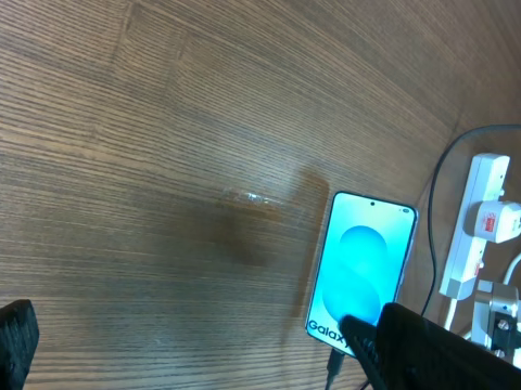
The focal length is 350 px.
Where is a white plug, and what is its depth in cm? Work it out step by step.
Position in the image: (499, 225)
Opposite edges: (497, 242), (502, 201)
Apparent span = √((502 − 497)² + (242 − 201)²) = 41 px
Real span ≈ 5.1 cm
Depth = focal length × real span / apparent span = 350 × 5.1 / 41 = 43.5 cm
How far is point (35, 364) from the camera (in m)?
0.223
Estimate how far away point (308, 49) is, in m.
0.273
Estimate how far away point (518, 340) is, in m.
0.229
